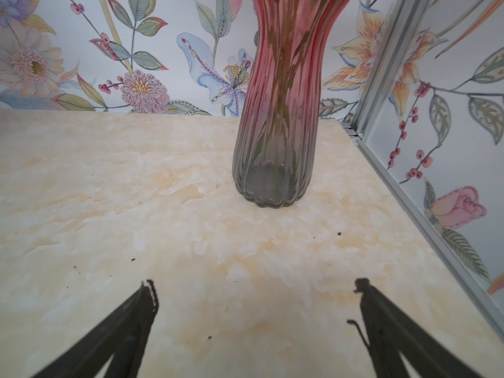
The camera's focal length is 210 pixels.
From the hand's current position, the pink vase is to the right.
In the pointing direction, the distance still to close between the jaws and the pink vase is 15.3 centimeters.
